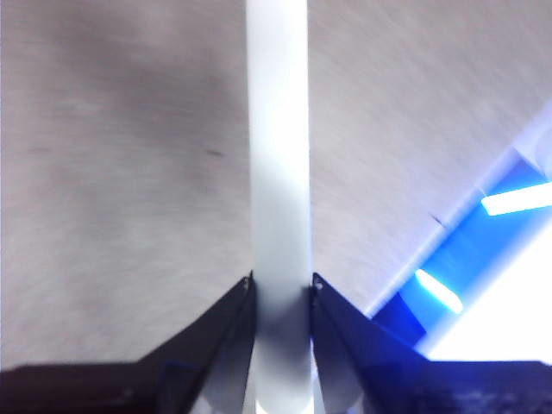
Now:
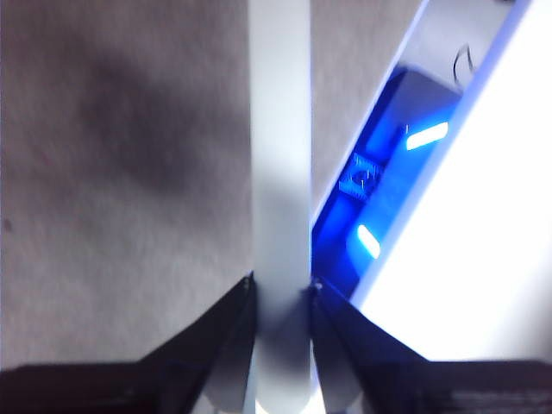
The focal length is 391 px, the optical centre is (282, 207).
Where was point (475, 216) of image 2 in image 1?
out of view
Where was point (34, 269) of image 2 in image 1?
[222, 194]
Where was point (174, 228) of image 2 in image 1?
[342, 189]
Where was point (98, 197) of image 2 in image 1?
hidden
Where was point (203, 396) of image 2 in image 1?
on the gripper
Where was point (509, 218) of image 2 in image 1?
out of view
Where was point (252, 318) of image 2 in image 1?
on the gripper
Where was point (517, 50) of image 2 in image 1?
out of view
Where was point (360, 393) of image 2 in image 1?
on the gripper
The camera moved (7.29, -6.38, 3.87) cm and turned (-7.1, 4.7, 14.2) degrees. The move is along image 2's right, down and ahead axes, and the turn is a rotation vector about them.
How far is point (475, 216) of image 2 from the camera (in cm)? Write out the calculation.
Same point in image 1: out of view, so can't triangulate
Depth by eye ≈ 23.8 cm
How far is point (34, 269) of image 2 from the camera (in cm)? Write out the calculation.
Same point in image 1: (222, 194)
Lens distortion: small
With the camera's turn undone = (222, 194) rotated by (7.1, -4.7, -14.2) degrees = (181, 165)
Parallax in x = 181 − 34 = 147 px
Pixels from centre = 181 − 282 = -101 px
Depth = (focal length × move right − pixels from centre × move ahead) / parallax = (391 × 7.29 − (-101) × 3.87) / 147 = (2850.39 − (-390.87)) / 147 = 3241.26 / 147 = 22.0 cm
